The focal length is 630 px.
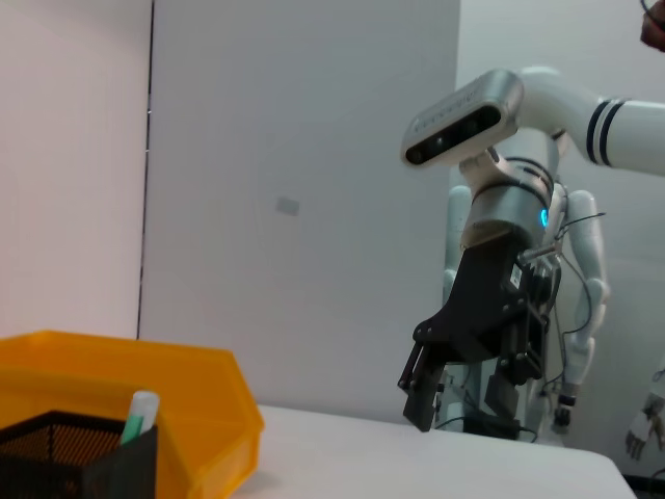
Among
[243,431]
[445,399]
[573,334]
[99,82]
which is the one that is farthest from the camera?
[445,399]

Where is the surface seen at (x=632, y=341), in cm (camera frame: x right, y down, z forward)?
(128.2, 37.5, 267.5)

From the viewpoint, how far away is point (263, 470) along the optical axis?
597 mm

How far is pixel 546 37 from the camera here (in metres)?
2.642

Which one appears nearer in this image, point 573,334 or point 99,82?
point 99,82

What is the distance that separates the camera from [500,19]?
2675mm

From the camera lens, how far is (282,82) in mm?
815

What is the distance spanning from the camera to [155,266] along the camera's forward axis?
2.806ft

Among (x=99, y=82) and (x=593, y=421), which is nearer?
(x=99, y=82)

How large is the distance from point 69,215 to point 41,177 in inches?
2.37

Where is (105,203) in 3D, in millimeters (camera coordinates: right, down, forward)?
(-267, -59, 771)

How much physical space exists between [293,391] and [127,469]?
497 mm

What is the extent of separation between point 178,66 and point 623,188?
7.608 ft

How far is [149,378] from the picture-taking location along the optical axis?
54.8cm

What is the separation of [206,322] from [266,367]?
0.101 metres

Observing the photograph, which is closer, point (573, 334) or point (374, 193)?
point (374, 193)

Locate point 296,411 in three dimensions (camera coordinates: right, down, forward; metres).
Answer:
(-0.037, 0.201, 0.801)

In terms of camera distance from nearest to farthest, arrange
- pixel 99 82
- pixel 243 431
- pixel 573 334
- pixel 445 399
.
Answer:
1. pixel 243 431
2. pixel 99 82
3. pixel 573 334
4. pixel 445 399

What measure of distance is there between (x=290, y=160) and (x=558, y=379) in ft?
5.970

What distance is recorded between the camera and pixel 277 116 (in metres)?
0.817

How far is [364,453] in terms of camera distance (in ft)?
2.156

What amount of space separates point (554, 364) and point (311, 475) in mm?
2068

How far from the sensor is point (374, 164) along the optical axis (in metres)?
0.794
